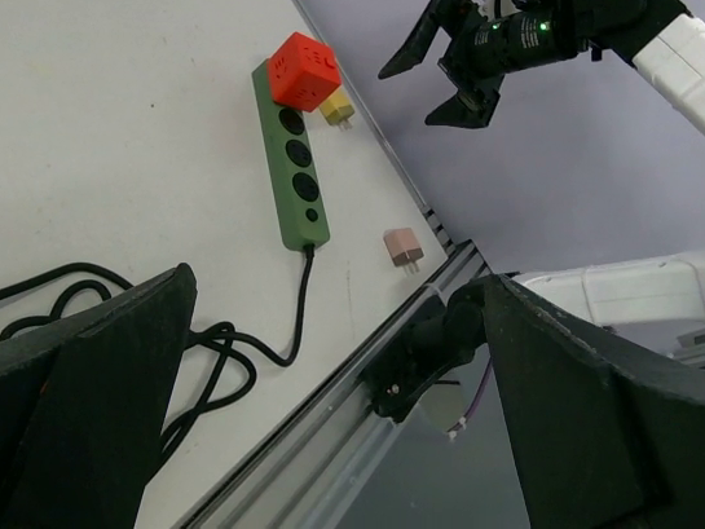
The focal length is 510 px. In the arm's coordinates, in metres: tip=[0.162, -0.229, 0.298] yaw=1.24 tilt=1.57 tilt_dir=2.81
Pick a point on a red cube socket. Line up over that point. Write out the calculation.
Red cube socket: pixel (303, 73)
Where the gripper would land: (26, 459)
Gap right in the picture ≈ 0.095 m
Gap up in the picture ≈ 0.396 m
Picture right, in the arm's axes = (cos(yaw), sin(yaw)) = (cos(1.24), sin(1.24)) = (0.325, 0.946)
Picture up, in the arm's axes = (-sin(yaw), cos(yaw)) = (-0.946, 0.325)
Move = gap right * picture right + gap up * picture up = 0.095 * (0.325, 0.946) + 0.396 * (-0.946, 0.325) = (-0.344, 0.219) m
Goal = tip + move = (0.162, -0.229) + (-0.344, 0.219) = (-0.182, -0.010) m
Length of the move = sqrt((-0.344)^2 + 0.219^2) = 0.408 m
Lined up before moving (within 0.02 m)? 0.408 >= 0.02, so no
